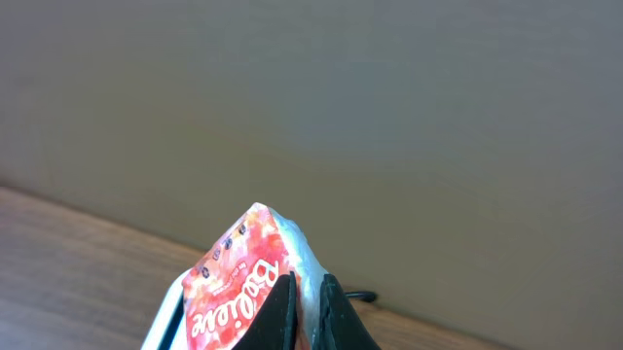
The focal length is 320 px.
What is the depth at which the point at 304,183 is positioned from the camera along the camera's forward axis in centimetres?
25.1

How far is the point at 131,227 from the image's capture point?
1.012 ft

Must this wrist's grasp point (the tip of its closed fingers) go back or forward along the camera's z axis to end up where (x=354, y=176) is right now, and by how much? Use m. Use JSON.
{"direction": "forward", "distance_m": 0.146}

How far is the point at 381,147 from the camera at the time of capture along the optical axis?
225 millimetres

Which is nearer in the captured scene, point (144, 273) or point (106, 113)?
point (106, 113)

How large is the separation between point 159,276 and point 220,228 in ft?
0.214

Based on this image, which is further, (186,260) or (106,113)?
(186,260)

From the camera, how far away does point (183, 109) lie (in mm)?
236

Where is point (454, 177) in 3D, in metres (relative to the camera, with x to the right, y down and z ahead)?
(0.105, 0.003, 0.227)

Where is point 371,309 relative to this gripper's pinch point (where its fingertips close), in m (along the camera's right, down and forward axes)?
(0.061, 0.098, 0.212)

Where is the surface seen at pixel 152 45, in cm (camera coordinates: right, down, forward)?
(-10.8, -8.9, 21.6)

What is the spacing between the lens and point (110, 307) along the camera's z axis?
24.1 cm

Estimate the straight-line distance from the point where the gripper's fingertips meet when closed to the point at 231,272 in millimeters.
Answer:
26

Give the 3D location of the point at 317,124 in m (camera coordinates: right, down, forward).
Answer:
(0.007, -0.035, 0.225)

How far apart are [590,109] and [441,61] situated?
9.6 centimetres

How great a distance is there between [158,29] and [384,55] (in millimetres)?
150

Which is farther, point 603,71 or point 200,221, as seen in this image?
point 200,221

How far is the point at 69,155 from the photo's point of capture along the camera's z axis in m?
0.276

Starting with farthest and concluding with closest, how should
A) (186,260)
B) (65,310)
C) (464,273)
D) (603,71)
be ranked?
(186,260) → (464,273) → (65,310) → (603,71)

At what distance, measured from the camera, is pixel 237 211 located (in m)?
0.277

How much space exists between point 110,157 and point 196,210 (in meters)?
0.085

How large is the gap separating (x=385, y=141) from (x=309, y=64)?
0.245ft

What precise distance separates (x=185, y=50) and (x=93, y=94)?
9.0 cm

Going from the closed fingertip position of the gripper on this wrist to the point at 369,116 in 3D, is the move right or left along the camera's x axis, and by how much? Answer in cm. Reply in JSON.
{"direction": "right", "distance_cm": 4.2}

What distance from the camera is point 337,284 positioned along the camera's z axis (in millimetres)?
84

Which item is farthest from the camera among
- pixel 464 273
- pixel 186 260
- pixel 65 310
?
pixel 186 260

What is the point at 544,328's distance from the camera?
0.933ft
